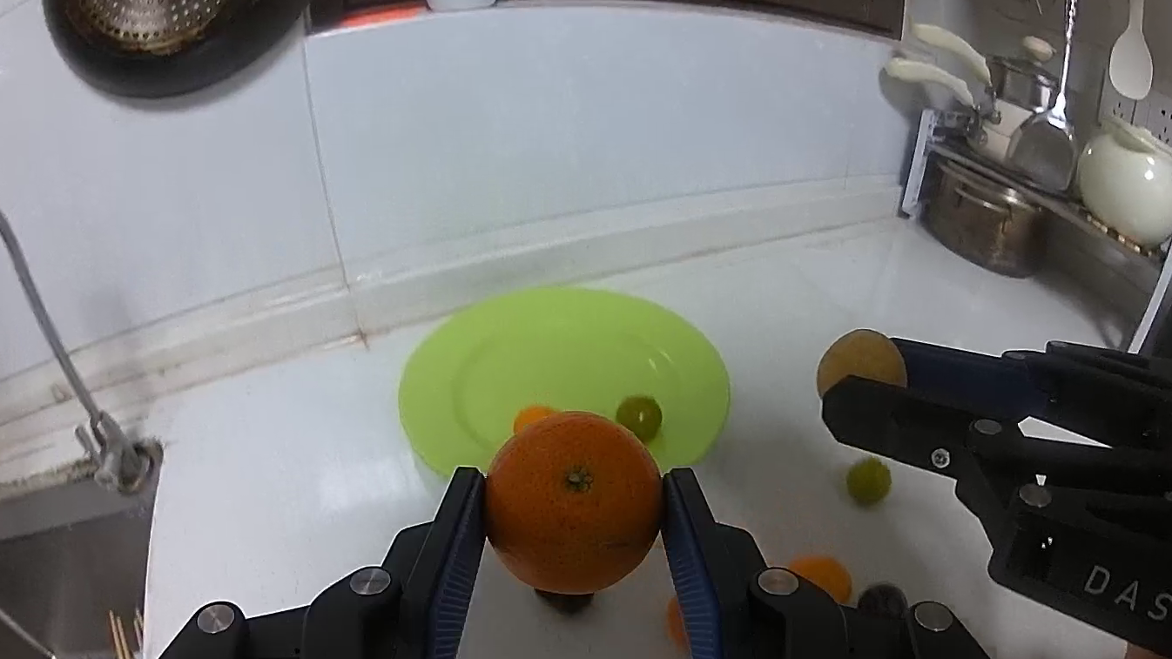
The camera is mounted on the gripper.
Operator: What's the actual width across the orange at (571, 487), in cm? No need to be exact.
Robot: about 4 cm
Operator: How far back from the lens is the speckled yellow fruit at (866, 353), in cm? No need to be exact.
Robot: about 14 cm
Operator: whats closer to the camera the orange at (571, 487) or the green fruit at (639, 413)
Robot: the orange
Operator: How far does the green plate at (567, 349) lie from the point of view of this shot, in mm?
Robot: about 401 mm
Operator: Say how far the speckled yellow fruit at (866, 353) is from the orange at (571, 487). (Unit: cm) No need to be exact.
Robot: about 10 cm
